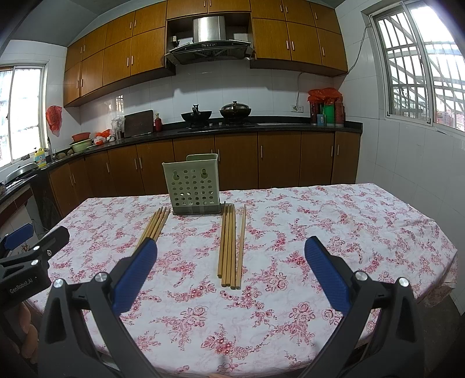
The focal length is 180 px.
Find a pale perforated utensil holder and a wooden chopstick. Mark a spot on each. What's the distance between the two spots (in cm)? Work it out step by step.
Pale perforated utensil holder: pixel (192, 181), depth ~ 42.9 cm
Wooden chopstick: pixel (244, 211), depth ~ 46.2 cm
Difference in the image plane ~ 14.9 cm
Depth difference = 46.2 - 42.9 = 3.3 cm
Straight-line distance = sqrt(difference in the image plane**2 + depth difference**2) = sqrt(14.9**2 + 3.3**2) = 15.3 cm
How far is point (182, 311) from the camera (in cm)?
20.5
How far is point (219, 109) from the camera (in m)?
1.944
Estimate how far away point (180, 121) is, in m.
1.982
